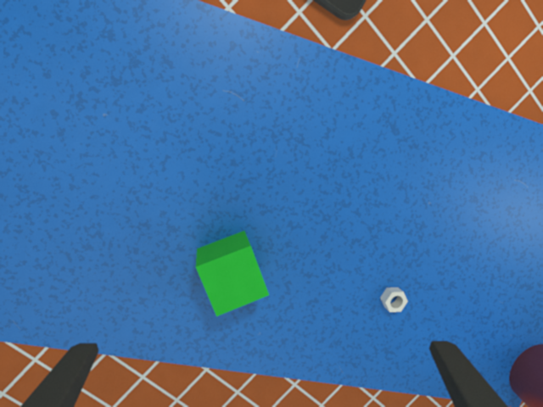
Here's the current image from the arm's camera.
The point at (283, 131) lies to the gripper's right.
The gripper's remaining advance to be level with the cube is 9.5 centimetres.
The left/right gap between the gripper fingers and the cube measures 2.1 centimetres to the left.
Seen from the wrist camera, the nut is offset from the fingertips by 10.2 centimetres to the right.
